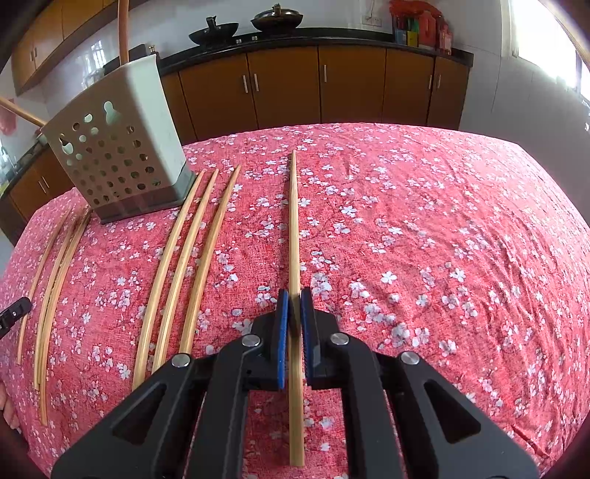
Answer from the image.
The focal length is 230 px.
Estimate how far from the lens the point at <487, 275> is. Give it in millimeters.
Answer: The camera is 124 millimeters from the point at <487, 275>.
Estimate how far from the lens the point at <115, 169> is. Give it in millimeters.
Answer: The camera is 155 millimeters from the point at <115, 169>.
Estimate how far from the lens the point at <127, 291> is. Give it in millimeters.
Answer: The camera is 139 millimeters from the point at <127, 291>.
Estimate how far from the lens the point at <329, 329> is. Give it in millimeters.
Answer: The camera is 84 millimeters from the point at <329, 329>.
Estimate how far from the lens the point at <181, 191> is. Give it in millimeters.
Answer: The camera is 196 millimeters from the point at <181, 191>.
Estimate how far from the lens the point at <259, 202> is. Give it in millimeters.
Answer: The camera is 191 millimeters from the point at <259, 202>.
